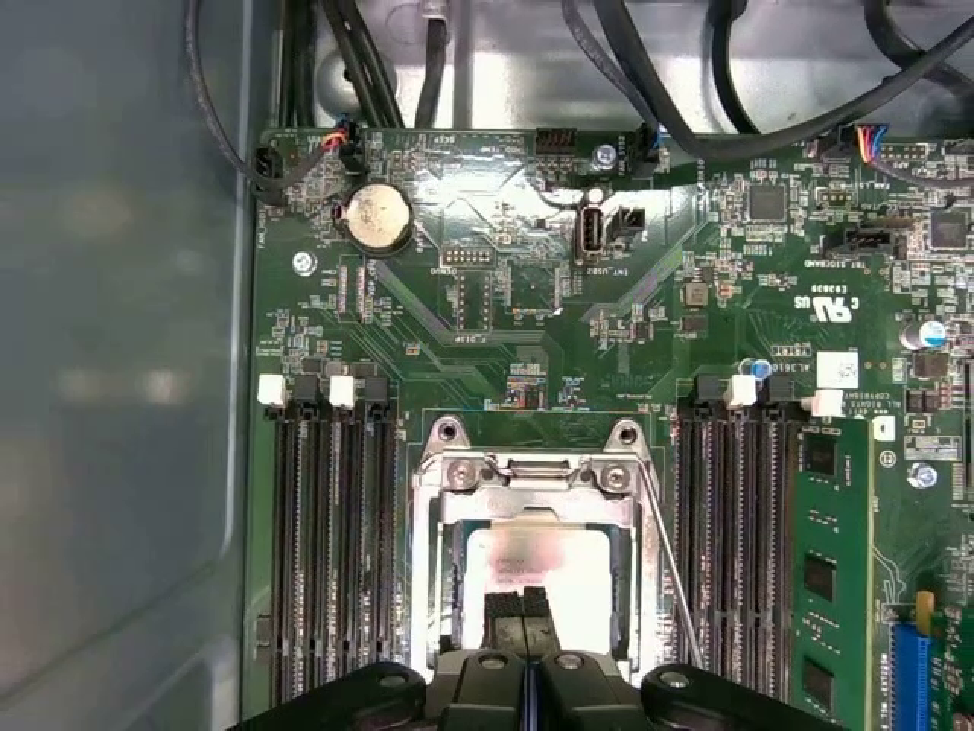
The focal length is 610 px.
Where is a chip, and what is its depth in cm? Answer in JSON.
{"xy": [816, 570], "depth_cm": 16.9}
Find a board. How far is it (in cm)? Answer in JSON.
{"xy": [802, 265], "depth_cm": 19.0}
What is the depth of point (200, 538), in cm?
16.4
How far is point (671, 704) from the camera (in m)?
0.10
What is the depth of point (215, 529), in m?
0.17
